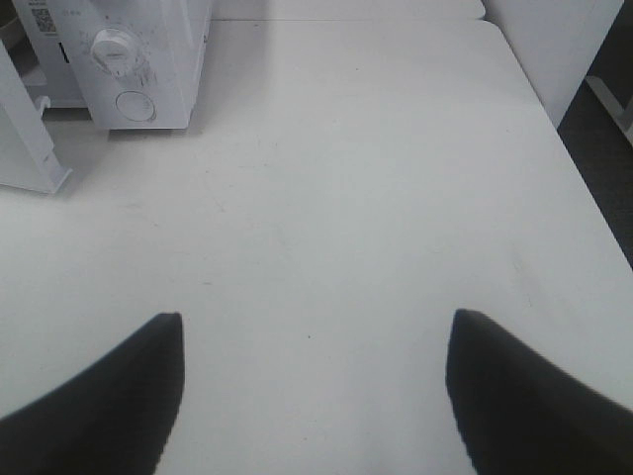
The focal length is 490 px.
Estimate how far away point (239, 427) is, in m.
0.338
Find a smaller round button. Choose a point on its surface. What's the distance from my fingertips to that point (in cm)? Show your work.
Where the fingertips would meet: at (316, 346), depth ≈ 12.0 cm
Smaller round button: at (135, 104), depth ≈ 48.1 cm
Forward = object depth - fingertip depth = 48.1 - 12.0 = 36.1 cm
Right of the fingertips ≈ -17.5 cm
Down from the fingertips ≈ -14.1 cm
Straight-line distance = sqrt(forward^2 + right^2 + down^2) = sqrt(36.1^2 + (-17.5)^2 + (-14.1)^2) = 42.5 cm
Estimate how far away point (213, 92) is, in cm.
57.5
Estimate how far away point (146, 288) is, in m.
0.406
